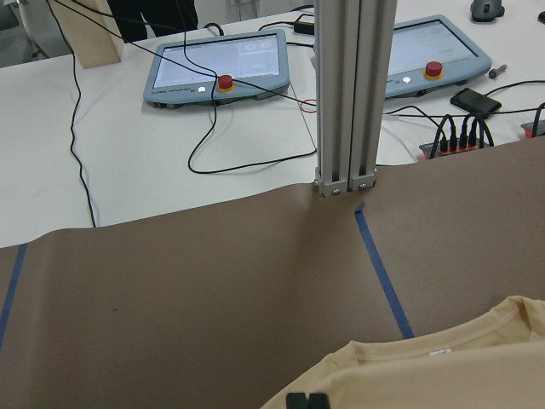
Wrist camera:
Operator: Need the farther of pixel x=333, y=285 and pixel x=233, y=225 from the camera.
Robot: My answer is pixel x=233, y=225.
Operator: how far is it pixel x=0, y=191 to pixel x=84, y=218
Robot: It comes to 19.5 cm.
Operator: How much more distant than pixel x=314, y=326 is pixel x=143, y=191?
Robot: Roughly 28.6 cm farther from the camera.
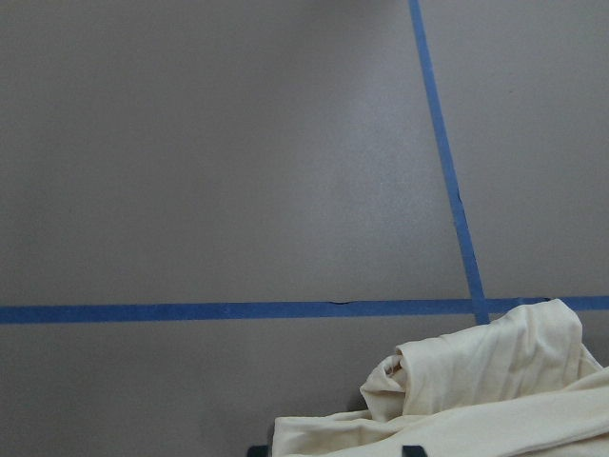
Operator: how far is it pixel x=523, y=183 to pixel x=234, y=403
Robot: It comes to 26.5 cm.
Operator: How much more distant than pixel x=234, y=403 is pixel x=555, y=171?
Robot: Roughly 10.4 cm farther from the camera.
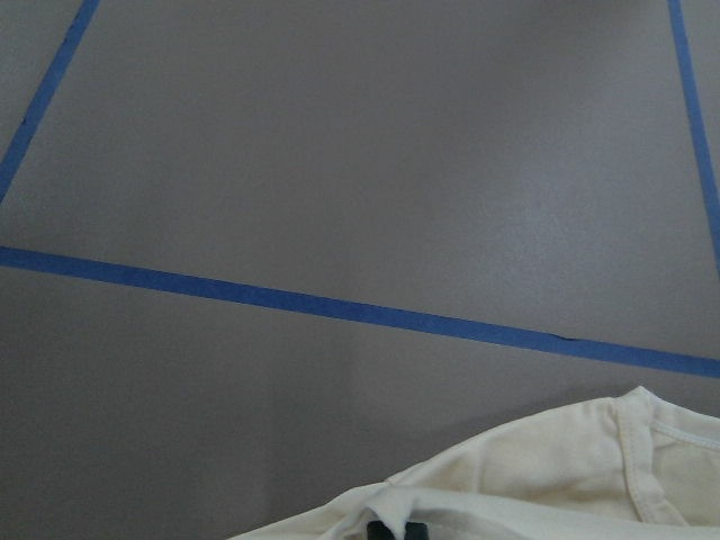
Operator: how far is it pixel x=672, y=123 to pixel x=368, y=173
Robot: It comes to 20.3 cm.
Operator: How much more distant than pixel x=676, y=307 is pixel x=672, y=123?
Robot: Roughly 5.3 cm farther from the camera.
